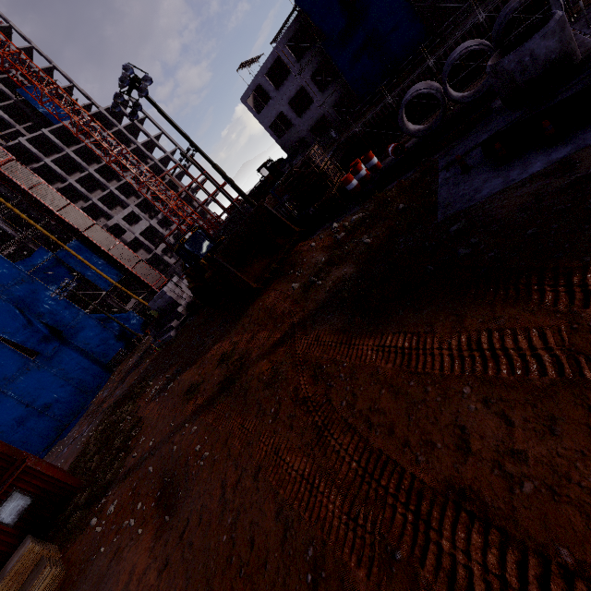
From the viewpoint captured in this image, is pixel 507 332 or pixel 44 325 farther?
pixel 44 325

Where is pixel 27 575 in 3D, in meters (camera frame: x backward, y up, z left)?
(-8.73, -8.28, 7.92)

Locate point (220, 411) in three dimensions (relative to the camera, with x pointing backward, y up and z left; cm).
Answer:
(-845, -331, 215)

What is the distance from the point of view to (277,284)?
12.7 meters

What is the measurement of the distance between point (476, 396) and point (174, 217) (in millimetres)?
66974

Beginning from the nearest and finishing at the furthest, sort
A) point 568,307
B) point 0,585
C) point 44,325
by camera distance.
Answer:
point 568,307
point 0,585
point 44,325

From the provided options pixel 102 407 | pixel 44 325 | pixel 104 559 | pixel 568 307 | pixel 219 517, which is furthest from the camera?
pixel 44 325

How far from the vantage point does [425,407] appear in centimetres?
406

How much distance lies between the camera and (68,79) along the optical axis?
2234 inches

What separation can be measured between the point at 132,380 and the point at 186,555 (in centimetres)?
2125

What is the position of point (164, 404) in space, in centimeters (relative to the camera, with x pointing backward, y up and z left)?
(-1287, -476, 569)

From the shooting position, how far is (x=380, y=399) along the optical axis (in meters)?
4.71

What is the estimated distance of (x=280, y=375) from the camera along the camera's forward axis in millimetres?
7414

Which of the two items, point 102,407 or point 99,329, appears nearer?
point 102,407

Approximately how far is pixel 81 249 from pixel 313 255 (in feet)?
147

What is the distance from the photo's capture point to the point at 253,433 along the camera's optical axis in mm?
6598

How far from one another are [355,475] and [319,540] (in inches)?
35.8

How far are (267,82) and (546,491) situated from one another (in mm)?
43905

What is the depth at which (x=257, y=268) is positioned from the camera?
14.0 meters

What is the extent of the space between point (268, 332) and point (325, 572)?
22.3ft

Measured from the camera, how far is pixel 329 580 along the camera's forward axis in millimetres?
3516

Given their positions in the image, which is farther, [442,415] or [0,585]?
[0,585]

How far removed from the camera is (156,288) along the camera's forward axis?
50156mm
